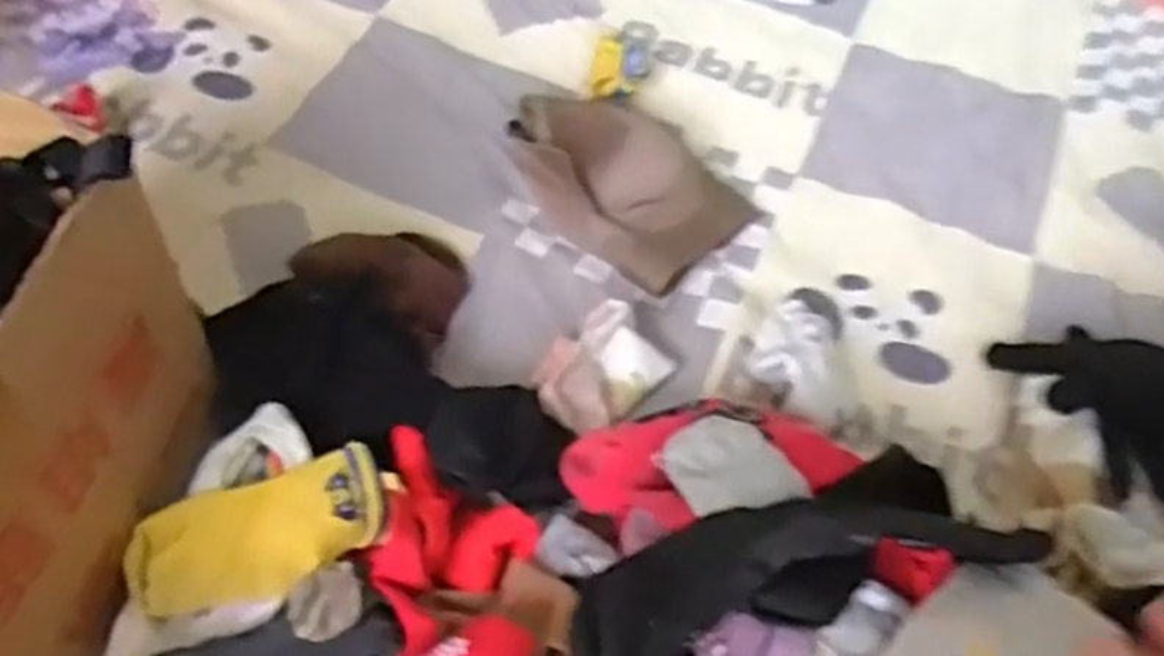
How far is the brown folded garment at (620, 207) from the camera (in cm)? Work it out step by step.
Opposite edges: (528, 95), (701, 260)
True span ≈ 17.8 cm
Span in pixels = √((701 − 528)² + (260 − 95)²) = 239 px
Focal length ≈ 1010 px
Distance = focal length × true span / span in pixels = 1010 × 17.8 / 239 = 75.2 cm
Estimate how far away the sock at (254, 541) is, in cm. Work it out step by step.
Opposite edges: (126, 584), (385, 497)
True span ≈ 14.5 cm
Span in pixels = √((385 − 126)² + (584 − 497)²) = 273 px
Distance = focal length × true span / span in pixels = 1010 × 14.5 / 273 = 53.6 cm
